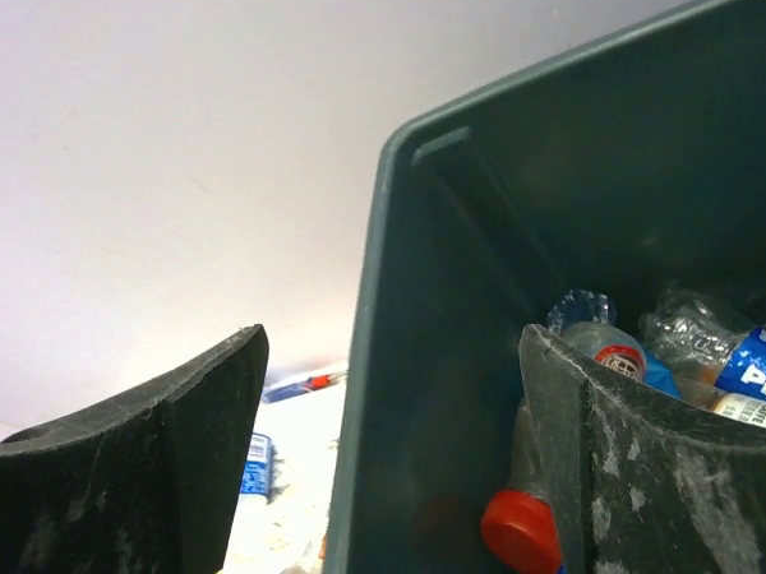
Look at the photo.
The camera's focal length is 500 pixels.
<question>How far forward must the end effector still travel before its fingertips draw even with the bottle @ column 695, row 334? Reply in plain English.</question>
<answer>About 9.9 centimeters, forward only.</answer>
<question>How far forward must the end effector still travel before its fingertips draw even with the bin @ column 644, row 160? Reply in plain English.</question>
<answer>That'd be 15.6 centimeters.</answer>
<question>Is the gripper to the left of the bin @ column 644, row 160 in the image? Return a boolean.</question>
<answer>true</answer>
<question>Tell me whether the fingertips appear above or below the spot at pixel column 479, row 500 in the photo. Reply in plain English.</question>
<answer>The fingertips appear above the spot at pixel column 479, row 500 in the photo.</answer>
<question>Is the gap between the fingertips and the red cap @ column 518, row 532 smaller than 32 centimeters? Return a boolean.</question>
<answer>true</answer>
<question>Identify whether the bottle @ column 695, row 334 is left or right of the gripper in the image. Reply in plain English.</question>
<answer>right</answer>
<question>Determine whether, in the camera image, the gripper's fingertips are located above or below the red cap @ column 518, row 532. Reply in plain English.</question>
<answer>The gripper's fingertips appear above the red cap @ column 518, row 532 in the camera image.</answer>
